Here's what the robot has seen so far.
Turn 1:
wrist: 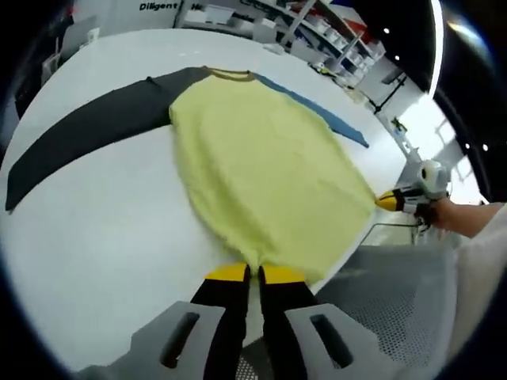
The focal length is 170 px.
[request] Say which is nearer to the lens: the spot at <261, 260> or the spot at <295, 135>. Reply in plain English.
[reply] In this photo, of the spot at <261, 260> and the spot at <295, 135>, the one closer to the camera is the spot at <261, 260>.
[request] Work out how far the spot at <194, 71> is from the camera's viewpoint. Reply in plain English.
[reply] Judging by eye, the spot at <194, 71> is 27.3 centimetres from the camera.
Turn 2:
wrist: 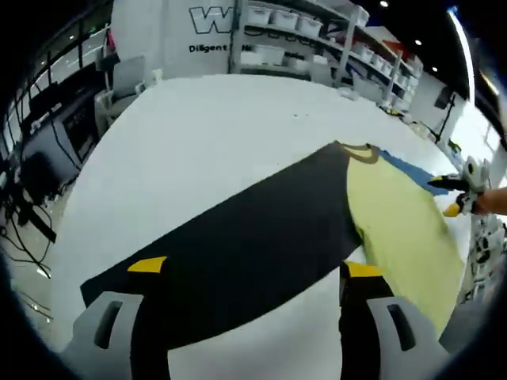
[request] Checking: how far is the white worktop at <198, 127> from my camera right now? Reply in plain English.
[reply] In camera coordinates, the white worktop at <198, 127> has a depth of 29.2 centimetres.
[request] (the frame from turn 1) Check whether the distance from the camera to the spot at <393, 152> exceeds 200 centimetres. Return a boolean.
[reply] false
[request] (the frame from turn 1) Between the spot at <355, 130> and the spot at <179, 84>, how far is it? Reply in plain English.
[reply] The distance of the spot at <179, 84> from the spot at <355, 130> is about 57.8 centimetres.
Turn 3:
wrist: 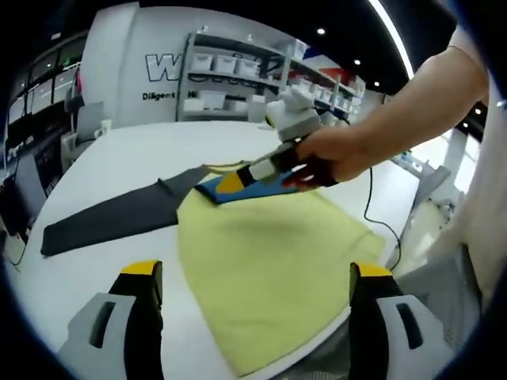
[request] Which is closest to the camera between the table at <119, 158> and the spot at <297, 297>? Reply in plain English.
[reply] Depth-wise, of the table at <119, 158> and the spot at <297, 297>, the nearer is the spot at <297, 297>.
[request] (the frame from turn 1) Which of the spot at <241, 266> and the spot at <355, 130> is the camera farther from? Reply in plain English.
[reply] Measured from the camera, the farther of the spot at <241, 266> and the spot at <355, 130> is the spot at <355, 130>.
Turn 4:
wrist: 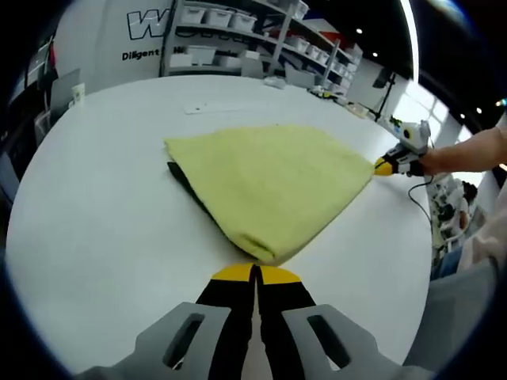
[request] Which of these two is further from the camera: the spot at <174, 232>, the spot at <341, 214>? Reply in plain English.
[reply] Of the spot at <174, 232> and the spot at <341, 214>, the more remote from the camera is the spot at <341, 214>.
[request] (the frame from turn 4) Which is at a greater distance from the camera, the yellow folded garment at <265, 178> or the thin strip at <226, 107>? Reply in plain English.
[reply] Between the thin strip at <226, 107> and the yellow folded garment at <265, 178>, the one that lies farther from the camera is the thin strip.
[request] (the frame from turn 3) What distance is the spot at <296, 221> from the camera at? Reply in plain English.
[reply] The estimated depth of the spot at <296, 221> from the camera is 31.0 centimetres.
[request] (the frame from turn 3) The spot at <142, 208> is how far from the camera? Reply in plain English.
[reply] Seen from the camera, the spot at <142, 208> lies at a depth of 25.6 centimetres.
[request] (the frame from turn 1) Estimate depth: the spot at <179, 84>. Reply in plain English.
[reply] In camera coordinates, the spot at <179, 84> has a depth of 23.3 centimetres.
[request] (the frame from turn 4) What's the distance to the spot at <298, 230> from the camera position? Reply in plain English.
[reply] Along the camera's viewing axis, the spot at <298, 230> is 15.9 centimetres out.
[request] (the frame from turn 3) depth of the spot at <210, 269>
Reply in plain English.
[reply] Measured from the camera, the spot at <210, 269> is 19.4 centimetres away.
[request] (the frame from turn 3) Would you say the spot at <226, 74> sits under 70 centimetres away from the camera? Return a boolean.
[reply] false
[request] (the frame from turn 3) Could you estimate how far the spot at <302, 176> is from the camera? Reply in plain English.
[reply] The depth of the spot at <302, 176> is 25.7 centimetres.
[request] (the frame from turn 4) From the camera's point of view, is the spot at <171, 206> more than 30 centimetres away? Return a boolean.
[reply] false
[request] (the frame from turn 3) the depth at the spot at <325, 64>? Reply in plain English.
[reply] From where the picture was taken, the spot at <325, 64> is about 321.5 centimetres away.
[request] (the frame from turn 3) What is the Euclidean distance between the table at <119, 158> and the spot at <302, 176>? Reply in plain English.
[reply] Going straight from the table at <119, 158> to the spot at <302, 176> covers 54.6 centimetres.
